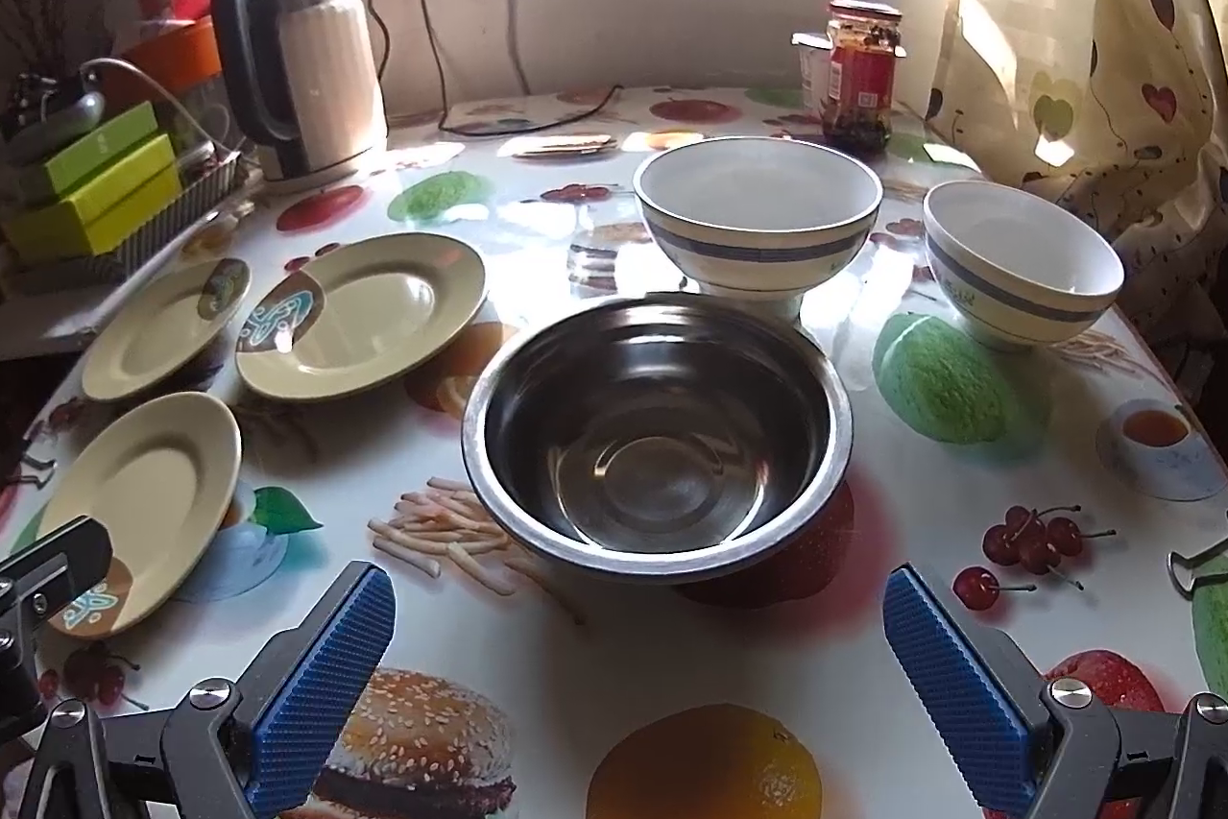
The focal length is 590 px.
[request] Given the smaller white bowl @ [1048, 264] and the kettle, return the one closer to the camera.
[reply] the smaller white bowl
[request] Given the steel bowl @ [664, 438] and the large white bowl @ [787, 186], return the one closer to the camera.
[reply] the steel bowl
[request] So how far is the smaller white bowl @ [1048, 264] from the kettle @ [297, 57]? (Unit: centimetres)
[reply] approx. 59.8 cm
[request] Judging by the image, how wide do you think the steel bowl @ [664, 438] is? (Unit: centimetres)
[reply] approx. 12.6 cm
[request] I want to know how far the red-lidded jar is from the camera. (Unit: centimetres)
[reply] approx. 39.7 cm
